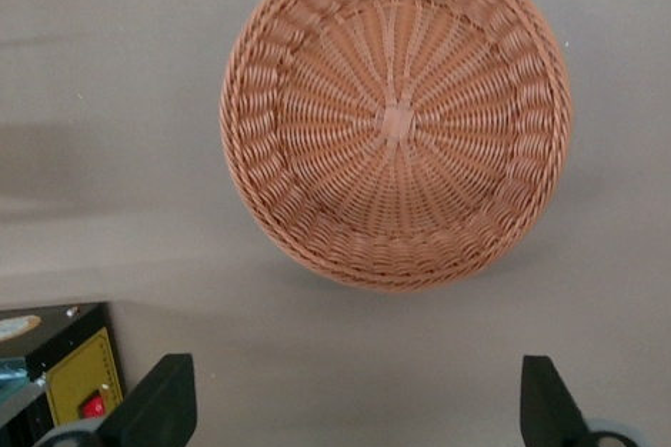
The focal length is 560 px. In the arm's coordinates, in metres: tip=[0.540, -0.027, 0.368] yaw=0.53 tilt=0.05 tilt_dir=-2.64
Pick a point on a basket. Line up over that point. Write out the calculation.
Basket: pixel (397, 114)
Spot straight below the gripper: (408, 178)
Error right in the image: about -0.009 m
Error up in the image: about 0.060 m
Image right, in the arm's axes = (cos(yaw), sin(yaw)) = (cos(0.53), sin(0.53)) = (0.863, 0.506)
Image up, in the arm's axes = (-sin(yaw), cos(yaw)) = (-0.506, 0.863)
Move = error right * image right + error up * image up = -0.009 * (0.863, 0.506) + 0.060 * (-0.506, 0.863) = (-0.038, 0.047) m
New position = tip + move = (0.540, -0.027) + (-0.038, 0.047) = (0.502, 0.020) m
Length of the move = sqrt((-0.038)^2 + 0.047^2) = 0.060 m
Lined up to begin with (within 0.02 m)? 0.060 >= 0.02, so no
